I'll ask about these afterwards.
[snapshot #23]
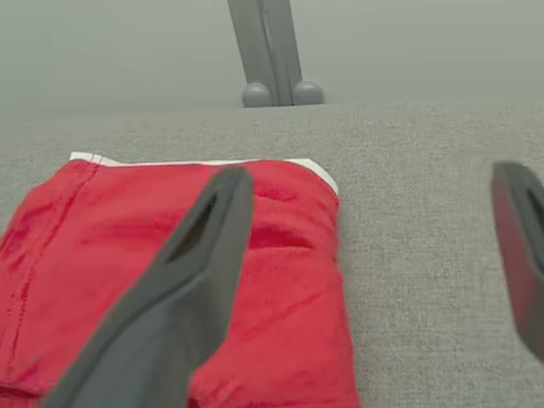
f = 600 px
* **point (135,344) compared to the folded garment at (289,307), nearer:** point (135,344)
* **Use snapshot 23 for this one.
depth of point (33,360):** 0.25 meters
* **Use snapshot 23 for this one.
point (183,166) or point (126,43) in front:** point (183,166)
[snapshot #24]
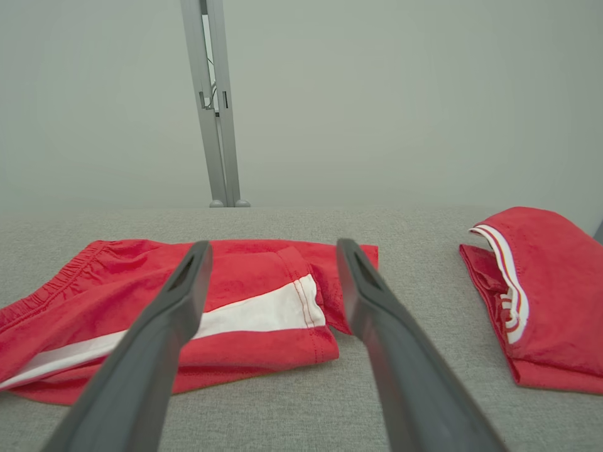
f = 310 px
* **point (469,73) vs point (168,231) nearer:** point (168,231)
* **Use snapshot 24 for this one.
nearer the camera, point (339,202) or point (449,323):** point (449,323)
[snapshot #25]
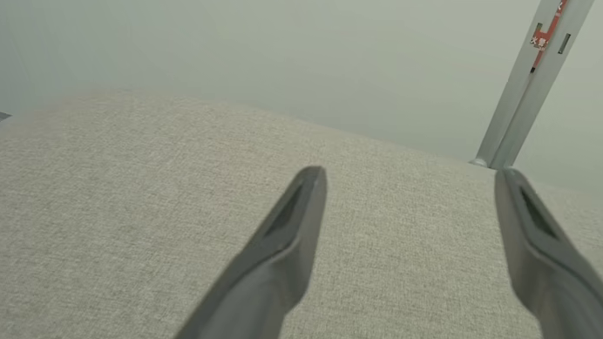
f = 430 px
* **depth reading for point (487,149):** 0.74 meters
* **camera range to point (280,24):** 0.72 meters
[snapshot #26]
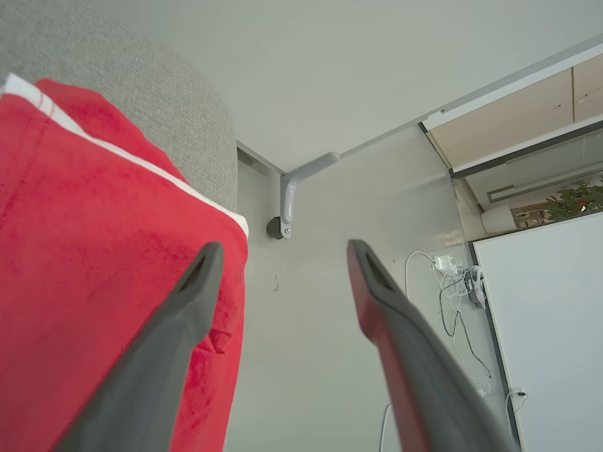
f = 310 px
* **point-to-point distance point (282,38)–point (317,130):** 0.25 meters
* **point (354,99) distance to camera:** 0.68 meters
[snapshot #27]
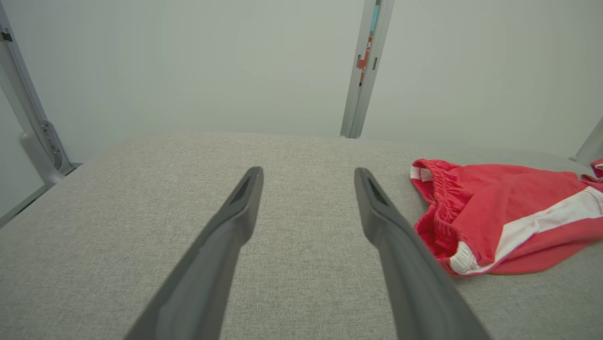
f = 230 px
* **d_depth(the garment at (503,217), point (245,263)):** 0.03 meters
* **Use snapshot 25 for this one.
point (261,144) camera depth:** 0.40 meters
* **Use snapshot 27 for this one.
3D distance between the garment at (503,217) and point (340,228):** 0.18 meters
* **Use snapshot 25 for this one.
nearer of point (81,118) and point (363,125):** point (81,118)
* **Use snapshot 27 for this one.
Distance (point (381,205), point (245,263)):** 0.17 meters
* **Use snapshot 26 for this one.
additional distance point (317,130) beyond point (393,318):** 0.69 meters
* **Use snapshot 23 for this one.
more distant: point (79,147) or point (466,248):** point (79,147)
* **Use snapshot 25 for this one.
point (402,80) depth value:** 0.72 meters
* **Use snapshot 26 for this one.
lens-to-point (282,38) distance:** 0.55 meters
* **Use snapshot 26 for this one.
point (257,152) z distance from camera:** 0.82 meters
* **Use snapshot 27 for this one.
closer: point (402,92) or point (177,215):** point (177,215)
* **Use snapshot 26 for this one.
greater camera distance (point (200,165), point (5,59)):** point (200,165)
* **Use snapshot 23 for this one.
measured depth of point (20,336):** 0.26 meters
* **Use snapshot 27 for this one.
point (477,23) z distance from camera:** 0.64 meters
